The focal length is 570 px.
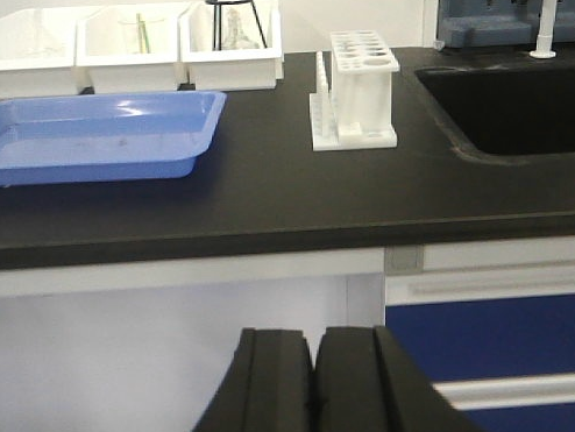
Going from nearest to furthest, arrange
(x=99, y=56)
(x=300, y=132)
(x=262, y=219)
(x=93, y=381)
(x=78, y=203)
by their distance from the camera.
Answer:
(x=262, y=219) → (x=78, y=203) → (x=300, y=132) → (x=99, y=56) → (x=93, y=381)

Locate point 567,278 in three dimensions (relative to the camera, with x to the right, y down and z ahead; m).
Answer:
(0.280, 0.063, 0.566)

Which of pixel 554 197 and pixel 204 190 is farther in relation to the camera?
pixel 204 190

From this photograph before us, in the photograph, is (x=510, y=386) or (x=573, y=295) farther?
(x=510, y=386)

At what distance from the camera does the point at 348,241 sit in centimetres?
52.3

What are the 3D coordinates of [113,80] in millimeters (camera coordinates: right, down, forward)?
(-277, -216, 935)

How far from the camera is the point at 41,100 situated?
828 millimetres

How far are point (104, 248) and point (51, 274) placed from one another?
0.06m

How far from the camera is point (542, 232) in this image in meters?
0.52

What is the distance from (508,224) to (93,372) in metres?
0.83

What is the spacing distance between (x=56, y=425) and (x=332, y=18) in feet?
3.14

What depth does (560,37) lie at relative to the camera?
106.0cm

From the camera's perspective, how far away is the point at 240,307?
101.3 cm

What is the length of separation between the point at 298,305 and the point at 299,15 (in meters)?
0.58

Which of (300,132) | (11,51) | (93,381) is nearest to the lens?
(300,132)

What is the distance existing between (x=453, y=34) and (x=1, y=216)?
0.83 metres

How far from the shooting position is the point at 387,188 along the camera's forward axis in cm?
58.2

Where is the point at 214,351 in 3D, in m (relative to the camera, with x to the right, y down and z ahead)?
(-0.132, 0.246, 1.053)

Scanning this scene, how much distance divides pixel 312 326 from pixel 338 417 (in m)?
0.95

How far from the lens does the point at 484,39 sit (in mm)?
1059

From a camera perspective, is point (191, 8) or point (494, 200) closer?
point (494, 200)

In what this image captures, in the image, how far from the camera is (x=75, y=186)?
24.74 inches

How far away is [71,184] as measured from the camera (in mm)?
635
